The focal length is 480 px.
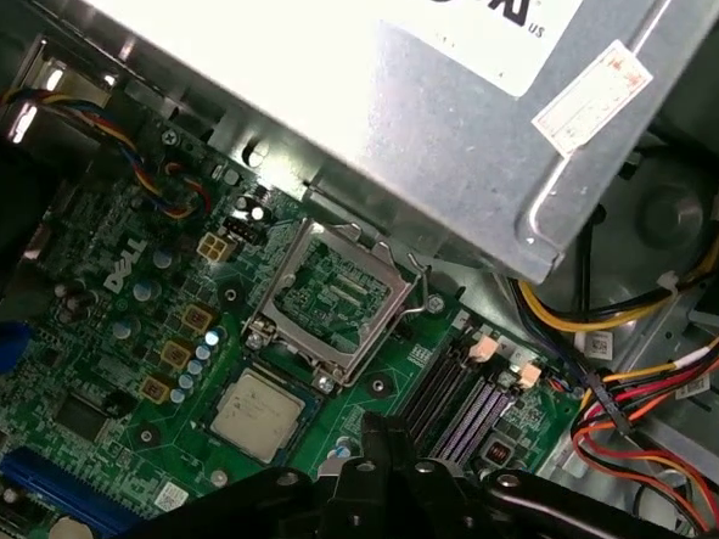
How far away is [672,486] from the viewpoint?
0.190 metres

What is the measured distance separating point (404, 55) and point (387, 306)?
0.471ft

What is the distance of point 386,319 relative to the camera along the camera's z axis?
195 mm

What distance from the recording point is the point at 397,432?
141 millimetres

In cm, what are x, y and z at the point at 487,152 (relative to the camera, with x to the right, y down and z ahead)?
(1.7, -1.5, 6.4)

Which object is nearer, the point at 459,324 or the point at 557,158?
the point at 557,158

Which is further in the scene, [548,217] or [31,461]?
[31,461]

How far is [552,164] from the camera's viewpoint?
6.3 centimetres

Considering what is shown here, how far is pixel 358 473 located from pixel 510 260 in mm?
69

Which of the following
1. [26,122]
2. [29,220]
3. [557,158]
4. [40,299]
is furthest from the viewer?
[40,299]

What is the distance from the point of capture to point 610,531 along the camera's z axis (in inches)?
3.38

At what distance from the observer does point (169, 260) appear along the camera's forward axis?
0.657 feet

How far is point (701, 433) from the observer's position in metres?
0.210

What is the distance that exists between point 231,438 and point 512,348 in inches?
4.98

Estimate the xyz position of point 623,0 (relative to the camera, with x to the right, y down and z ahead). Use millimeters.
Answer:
(34, -34, 62)

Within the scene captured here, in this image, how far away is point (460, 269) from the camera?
0.709ft

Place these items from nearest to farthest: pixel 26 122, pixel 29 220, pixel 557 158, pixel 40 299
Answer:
pixel 557 158, pixel 29 220, pixel 26 122, pixel 40 299

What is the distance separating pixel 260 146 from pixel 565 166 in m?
0.173

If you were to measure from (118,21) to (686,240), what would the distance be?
23.2 cm

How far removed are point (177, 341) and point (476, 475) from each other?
14.0 centimetres

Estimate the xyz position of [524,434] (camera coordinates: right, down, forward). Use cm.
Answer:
(7.3, 7.3, 20.8)

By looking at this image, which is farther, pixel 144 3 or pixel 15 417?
pixel 15 417

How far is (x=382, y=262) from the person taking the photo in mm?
204
